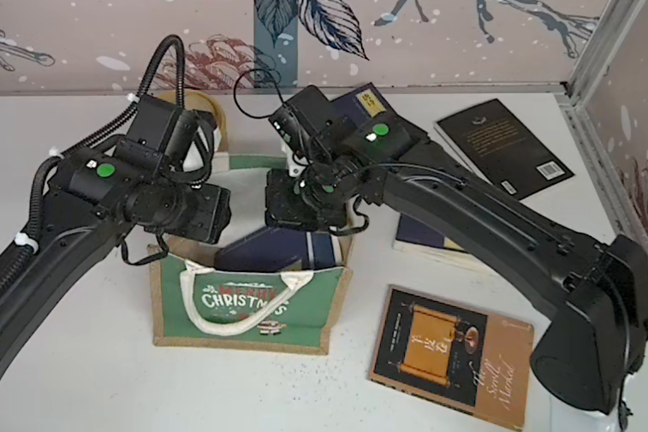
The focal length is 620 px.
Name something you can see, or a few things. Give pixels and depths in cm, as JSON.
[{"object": "black paperback book", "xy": [490, 128], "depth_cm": 115.0}, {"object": "brown and black cover book", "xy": [448, 352], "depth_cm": 87.9}]
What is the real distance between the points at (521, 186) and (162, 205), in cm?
70.4
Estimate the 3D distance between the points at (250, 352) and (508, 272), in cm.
43.1
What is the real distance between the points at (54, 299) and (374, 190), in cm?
30.3
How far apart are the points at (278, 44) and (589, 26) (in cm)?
58.4
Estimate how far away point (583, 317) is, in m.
0.459
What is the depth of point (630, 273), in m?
0.487
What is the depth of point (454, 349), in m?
0.882
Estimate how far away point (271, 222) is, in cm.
73.3
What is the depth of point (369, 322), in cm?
91.8
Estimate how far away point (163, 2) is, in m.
1.133
